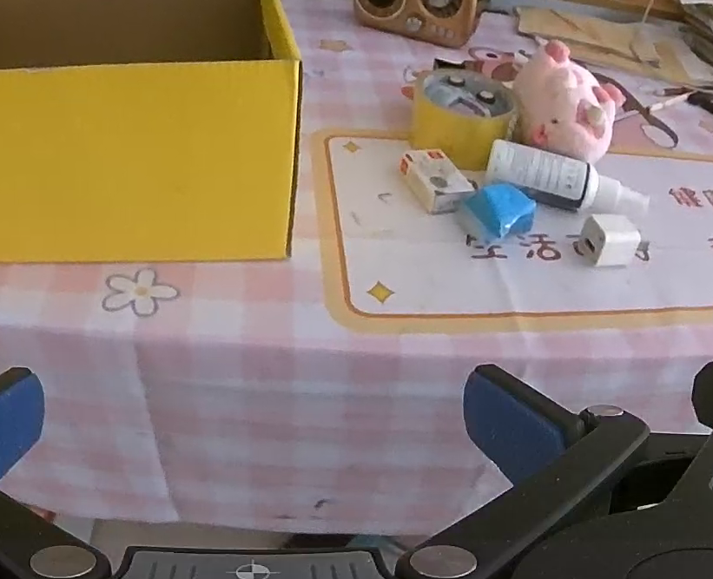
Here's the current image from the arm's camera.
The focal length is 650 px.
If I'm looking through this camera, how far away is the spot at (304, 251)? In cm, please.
About 36.3 centimetres
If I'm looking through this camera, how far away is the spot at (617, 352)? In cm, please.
About 33.2 centimetres
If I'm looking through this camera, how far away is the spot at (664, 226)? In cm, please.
About 43.0 centimetres
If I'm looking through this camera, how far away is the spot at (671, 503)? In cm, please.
About 7.2 centimetres
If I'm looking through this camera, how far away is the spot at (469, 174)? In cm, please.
About 44.6 centimetres
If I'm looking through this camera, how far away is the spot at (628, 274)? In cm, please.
About 38.3 centimetres
